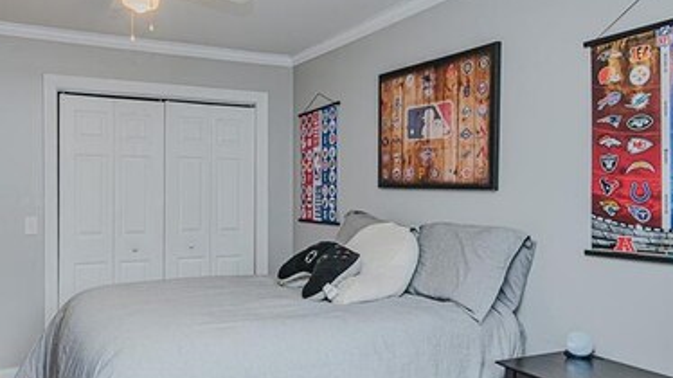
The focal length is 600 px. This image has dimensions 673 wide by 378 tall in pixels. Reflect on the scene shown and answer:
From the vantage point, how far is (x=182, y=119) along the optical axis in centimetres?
442

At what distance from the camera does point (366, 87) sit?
394 centimetres

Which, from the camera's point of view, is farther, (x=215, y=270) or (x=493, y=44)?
(x=215, y=270)

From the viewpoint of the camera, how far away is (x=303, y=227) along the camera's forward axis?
183 inches

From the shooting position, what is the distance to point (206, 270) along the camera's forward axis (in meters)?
4.48

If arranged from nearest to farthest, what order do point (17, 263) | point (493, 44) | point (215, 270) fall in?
point (493, 44)
point (17, 263)
point (215, 270)

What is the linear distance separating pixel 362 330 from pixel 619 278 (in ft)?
3.31

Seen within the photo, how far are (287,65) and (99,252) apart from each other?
6.73 ft

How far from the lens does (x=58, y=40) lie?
12.7 feet

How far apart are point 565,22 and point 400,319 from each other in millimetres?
1434

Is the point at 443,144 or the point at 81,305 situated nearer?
the point at 81,305

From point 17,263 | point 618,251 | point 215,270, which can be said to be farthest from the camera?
point 215,270

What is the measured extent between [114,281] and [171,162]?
3.16 feet

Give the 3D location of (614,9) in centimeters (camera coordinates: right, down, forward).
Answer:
(107, -70, 250)

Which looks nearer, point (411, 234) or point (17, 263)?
point (411, 234)

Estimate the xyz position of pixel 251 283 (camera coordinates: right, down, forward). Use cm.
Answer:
(-48, 52, 326)

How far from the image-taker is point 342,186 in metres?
4.20

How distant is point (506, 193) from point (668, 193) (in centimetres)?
75

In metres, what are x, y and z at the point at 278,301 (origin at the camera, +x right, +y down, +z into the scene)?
(-0.28, 0.52, 2.73)

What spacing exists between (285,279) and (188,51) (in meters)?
2.02

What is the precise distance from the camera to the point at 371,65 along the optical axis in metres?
3.89

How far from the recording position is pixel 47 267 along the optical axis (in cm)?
384

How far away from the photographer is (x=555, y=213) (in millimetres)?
2718
